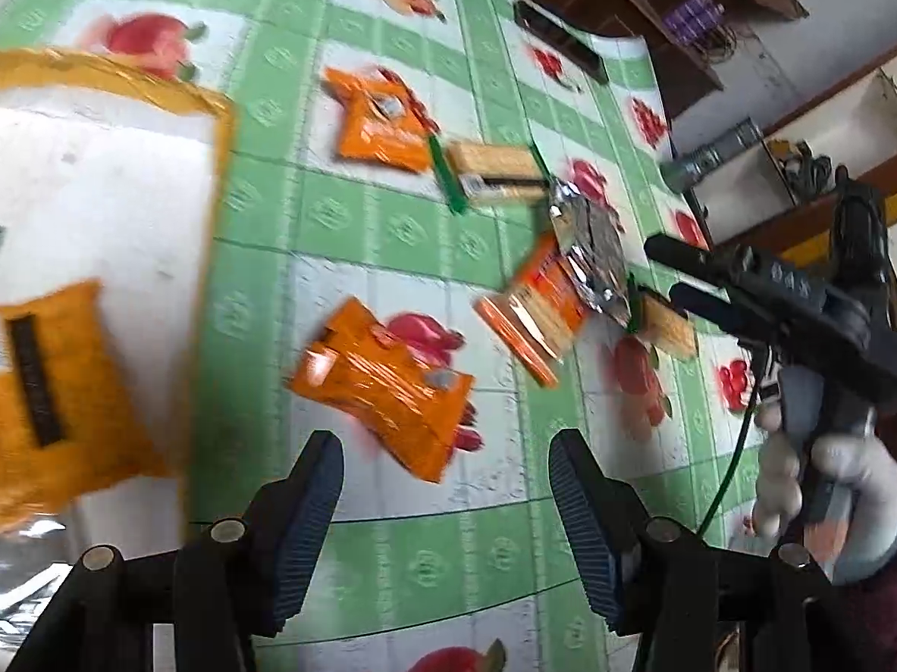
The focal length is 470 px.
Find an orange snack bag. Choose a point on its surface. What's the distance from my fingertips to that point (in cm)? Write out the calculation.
Where the fingertips would meet: at (443, 440), depth: about 13.1 cm
Orange snack bag: at (360, 370), depth: about 22.3 cm
Ahead = object depth - fingertip depth = 22.3 - 13.1 = 9.2 cm
Right of the fingertips: about -4.1 cm
Down from the fingertips: about -0.9 cm
Total distance = sqrt(ahead^2 + right^2 + down^2) = sqrt(9.2^2 + (-4.1)^2 + (-0.9)^2) = 10.1 cm
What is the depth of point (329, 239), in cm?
24.5
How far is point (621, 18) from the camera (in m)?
1.226
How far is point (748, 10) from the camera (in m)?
1.107
